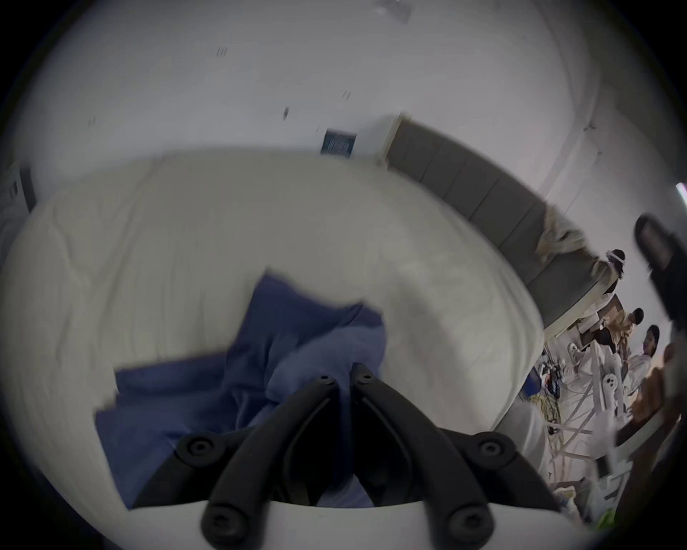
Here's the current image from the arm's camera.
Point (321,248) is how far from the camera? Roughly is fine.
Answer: roughly 39 centimeters
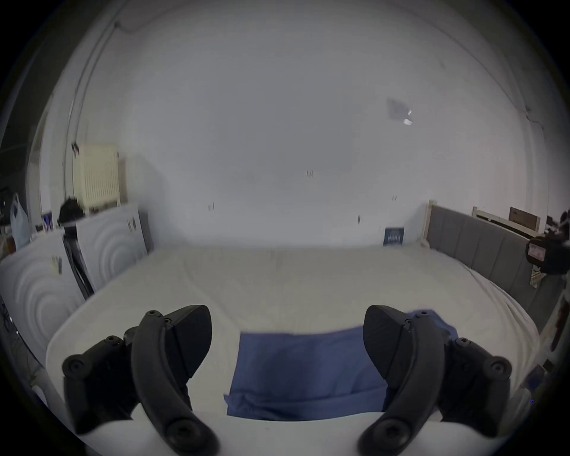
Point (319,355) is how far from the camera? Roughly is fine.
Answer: roughly 35 centimeters
